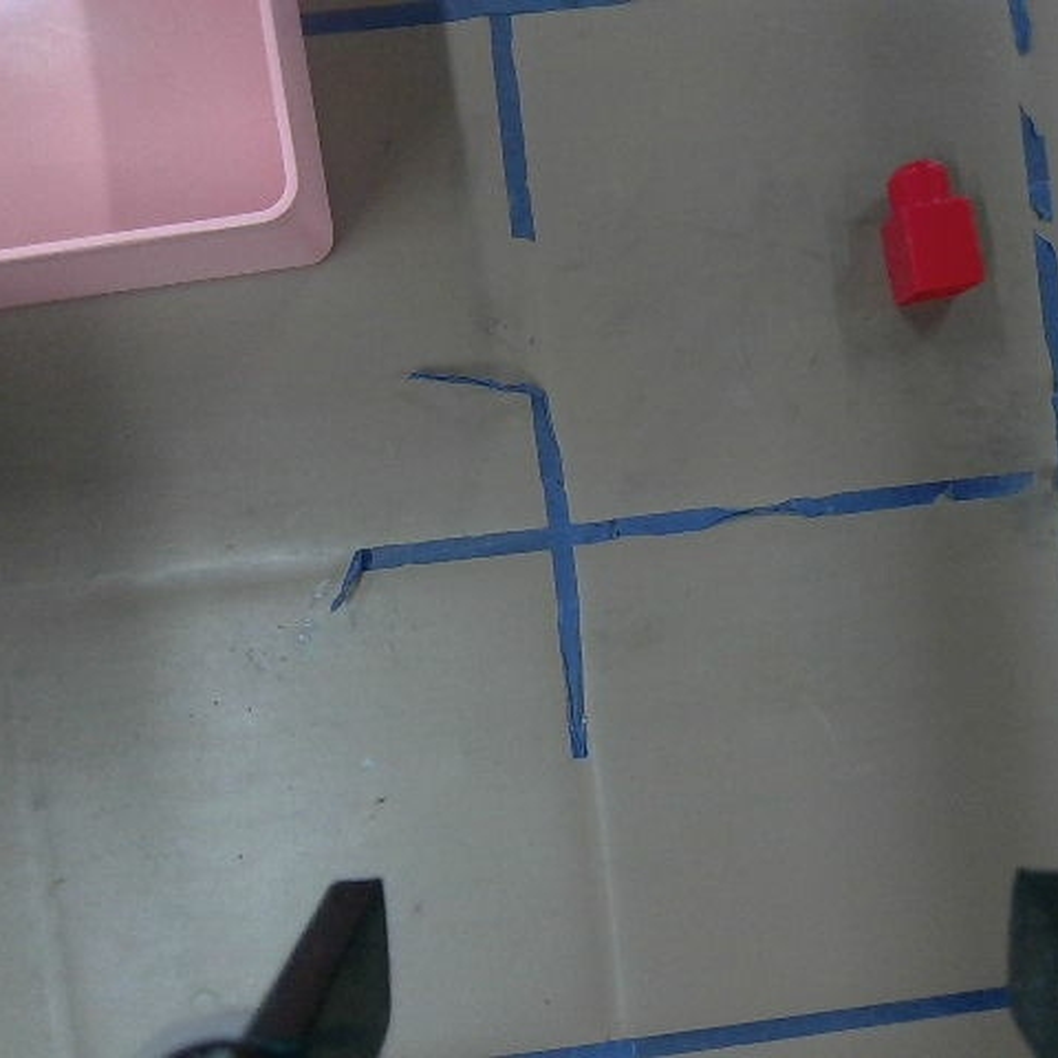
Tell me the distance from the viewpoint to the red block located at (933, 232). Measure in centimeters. approximately 43.8 centimeters
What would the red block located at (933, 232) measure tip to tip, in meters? approximately 0.061 meters
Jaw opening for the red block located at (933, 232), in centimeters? approximately 3.9 centimeters
